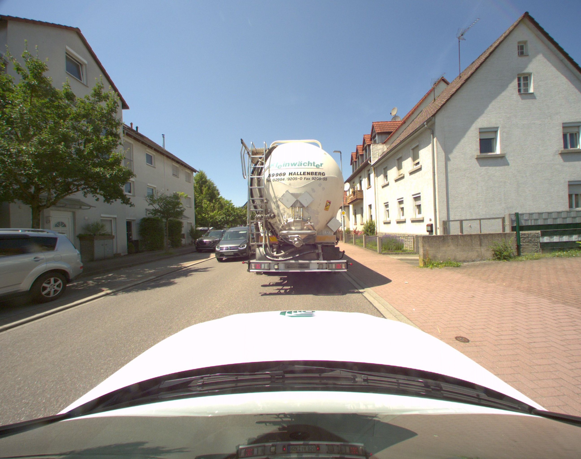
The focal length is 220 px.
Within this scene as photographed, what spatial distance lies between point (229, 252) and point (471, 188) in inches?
501

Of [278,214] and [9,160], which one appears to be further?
[9,160]

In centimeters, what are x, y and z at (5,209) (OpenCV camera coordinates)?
(-1135, -73, 853)

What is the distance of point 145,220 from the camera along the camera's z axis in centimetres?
1568

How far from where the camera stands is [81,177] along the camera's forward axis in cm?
669

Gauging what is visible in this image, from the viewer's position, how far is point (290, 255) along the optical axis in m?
5.69

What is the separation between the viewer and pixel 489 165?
10.9m

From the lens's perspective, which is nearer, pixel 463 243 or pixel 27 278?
pixel 27 278

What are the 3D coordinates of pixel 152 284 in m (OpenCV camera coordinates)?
(-4.50, 1.74, 6.87)

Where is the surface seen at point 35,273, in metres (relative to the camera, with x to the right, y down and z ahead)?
(-5.76, 1.00, 4.84)

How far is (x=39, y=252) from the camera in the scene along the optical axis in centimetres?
488

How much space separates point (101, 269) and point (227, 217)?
60.3 ft

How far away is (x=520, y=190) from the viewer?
10805 mm

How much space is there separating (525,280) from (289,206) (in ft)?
18.4

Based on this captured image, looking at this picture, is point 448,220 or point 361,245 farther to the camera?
point 361,245

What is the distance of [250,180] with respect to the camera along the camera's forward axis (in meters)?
5.21

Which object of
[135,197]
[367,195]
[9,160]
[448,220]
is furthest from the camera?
[367,195]

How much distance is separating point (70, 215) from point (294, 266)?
12.6 m

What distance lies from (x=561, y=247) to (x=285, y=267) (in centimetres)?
948

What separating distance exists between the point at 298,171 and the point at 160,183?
18.2 metres

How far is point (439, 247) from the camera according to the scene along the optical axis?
741cm

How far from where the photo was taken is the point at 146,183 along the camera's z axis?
17063 mm

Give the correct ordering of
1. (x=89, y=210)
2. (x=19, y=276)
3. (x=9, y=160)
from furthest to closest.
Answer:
1. (x=89, y=210)
2. (x=9, y=160)
3. (x=19, y=276)
